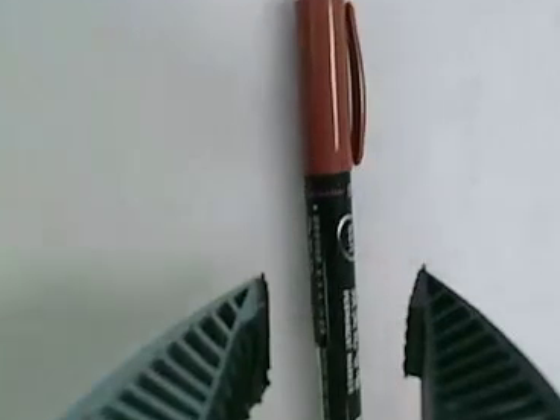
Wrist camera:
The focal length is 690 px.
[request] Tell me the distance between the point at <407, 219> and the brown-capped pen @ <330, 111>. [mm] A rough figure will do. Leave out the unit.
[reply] 45
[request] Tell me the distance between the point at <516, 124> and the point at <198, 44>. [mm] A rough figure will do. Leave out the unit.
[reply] 94
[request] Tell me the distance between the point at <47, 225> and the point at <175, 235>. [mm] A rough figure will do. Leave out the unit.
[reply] 33
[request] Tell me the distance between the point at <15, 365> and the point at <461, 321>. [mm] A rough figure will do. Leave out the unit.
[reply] 122
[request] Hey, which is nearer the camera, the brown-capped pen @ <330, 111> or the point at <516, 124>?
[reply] brown-capped pen @ <330, 111>
